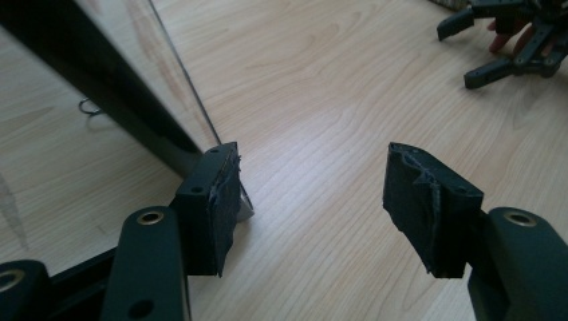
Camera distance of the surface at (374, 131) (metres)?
Somewhere near 0.264 m.
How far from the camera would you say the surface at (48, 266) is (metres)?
Roughly 0.165 m from the viewpoint.
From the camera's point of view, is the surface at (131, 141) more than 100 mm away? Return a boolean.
true
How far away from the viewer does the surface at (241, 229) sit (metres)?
Maybe 0.196 m.
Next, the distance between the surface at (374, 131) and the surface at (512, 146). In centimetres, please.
14.6 cm or so.
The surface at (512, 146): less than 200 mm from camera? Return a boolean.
false
